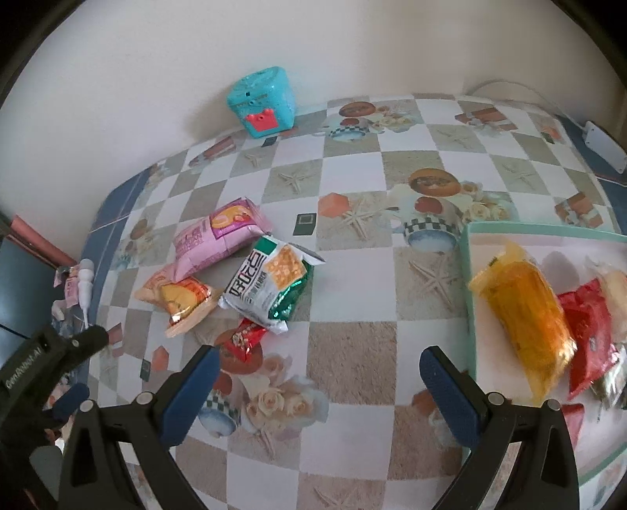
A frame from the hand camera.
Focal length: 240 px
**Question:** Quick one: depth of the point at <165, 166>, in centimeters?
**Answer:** The depth is 37.4 centimeters.

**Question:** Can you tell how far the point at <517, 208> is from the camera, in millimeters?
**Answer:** Roughly 169 millimeters.

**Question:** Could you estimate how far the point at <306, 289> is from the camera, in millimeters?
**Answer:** That's 197 millimeters.

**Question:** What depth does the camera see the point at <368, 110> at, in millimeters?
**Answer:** The camera is 276 millimeters from the point at <368, 110>.

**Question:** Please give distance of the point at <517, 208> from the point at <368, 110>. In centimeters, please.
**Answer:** Straight line: 23.5 centimeters.

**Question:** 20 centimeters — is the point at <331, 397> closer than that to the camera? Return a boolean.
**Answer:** True

